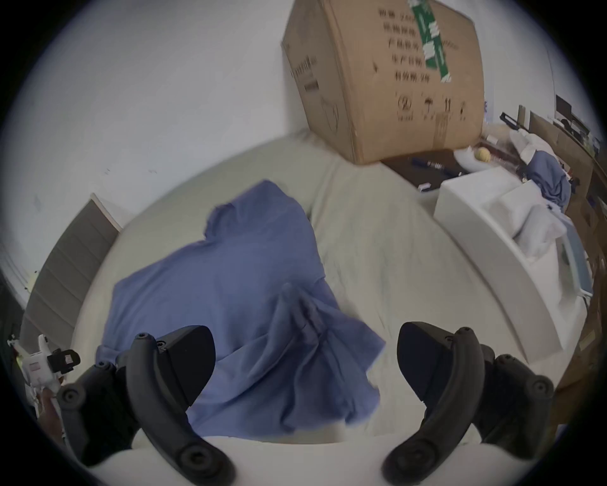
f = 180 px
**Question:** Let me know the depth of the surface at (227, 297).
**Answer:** Roughly 23.2 cm from the viewpoint.

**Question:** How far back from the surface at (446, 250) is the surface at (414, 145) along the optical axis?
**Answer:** Depth difference is 17.3 cm.

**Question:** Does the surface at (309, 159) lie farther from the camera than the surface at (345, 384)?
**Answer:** Yes.

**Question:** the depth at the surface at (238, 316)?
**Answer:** About 20.9 cm from the camera.

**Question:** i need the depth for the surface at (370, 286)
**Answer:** It's roughly 19.9 cm from the lens.

